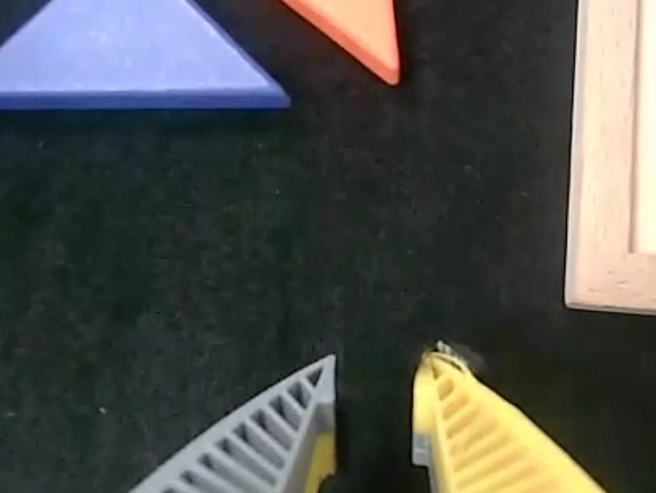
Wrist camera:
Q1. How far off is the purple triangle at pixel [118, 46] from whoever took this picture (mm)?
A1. Looks like 142 mm.

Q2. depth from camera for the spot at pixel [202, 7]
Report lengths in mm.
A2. It's roughly 151 mm from the lens.

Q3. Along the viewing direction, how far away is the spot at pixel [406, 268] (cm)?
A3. Roughly 13.9 cm.

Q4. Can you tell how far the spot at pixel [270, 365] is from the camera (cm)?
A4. It's roughly 13.9 cm from the lens.

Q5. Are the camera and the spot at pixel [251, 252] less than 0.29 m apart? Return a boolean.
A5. True

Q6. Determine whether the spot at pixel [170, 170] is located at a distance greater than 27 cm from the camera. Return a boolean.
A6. False

